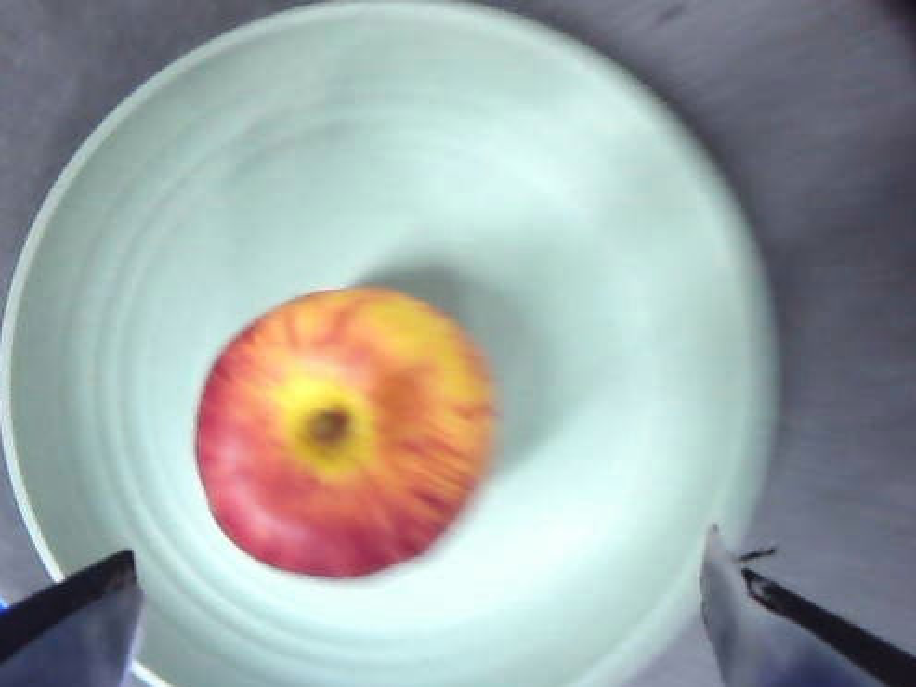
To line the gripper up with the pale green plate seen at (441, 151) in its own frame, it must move 2.2 inches up.
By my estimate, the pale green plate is 8.9 inches from the camera.
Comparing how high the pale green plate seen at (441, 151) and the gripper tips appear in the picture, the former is higher.
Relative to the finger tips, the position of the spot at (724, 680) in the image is lower.
